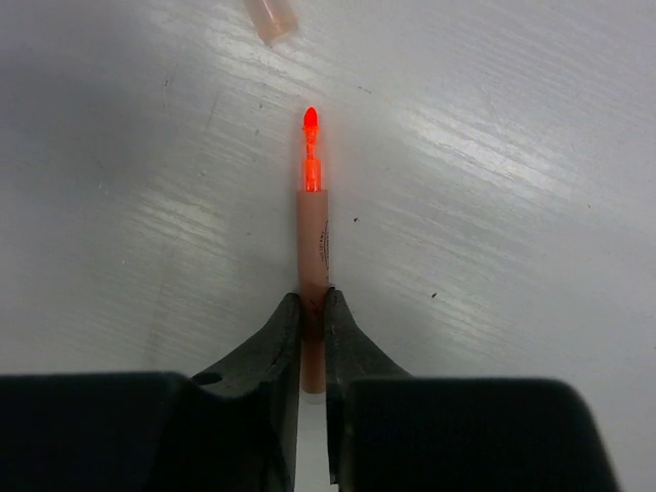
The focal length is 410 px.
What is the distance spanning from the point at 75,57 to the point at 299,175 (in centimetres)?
8.0

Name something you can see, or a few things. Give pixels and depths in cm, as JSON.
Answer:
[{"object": "orange pen", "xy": [313, 232], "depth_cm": 13.7}, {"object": "pale translucent cap", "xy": [272, 15], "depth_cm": 12.6}]

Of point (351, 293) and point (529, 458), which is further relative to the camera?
point (351, 293)

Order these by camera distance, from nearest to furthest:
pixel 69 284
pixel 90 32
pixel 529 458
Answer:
pixel 529 458, pixel 90 32, pixel 69 284

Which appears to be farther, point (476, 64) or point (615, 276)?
point (615, 276)

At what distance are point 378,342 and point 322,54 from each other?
0.105m

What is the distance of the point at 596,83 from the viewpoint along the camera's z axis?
0.134 metres

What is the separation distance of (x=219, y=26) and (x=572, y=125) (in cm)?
12.1

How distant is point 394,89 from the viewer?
0.435 ft

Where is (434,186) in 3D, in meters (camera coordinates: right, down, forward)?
(0.036, -0.022, 0.142)

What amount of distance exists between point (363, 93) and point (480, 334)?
0.100 meters

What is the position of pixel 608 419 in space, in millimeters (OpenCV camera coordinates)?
(118, 72, 170)

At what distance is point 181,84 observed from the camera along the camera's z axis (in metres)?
0.130

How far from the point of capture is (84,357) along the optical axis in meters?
0.155

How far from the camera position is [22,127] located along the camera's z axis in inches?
5.20

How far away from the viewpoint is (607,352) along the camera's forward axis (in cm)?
16.1

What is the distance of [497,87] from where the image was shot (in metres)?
0.133

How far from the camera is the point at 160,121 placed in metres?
0.133
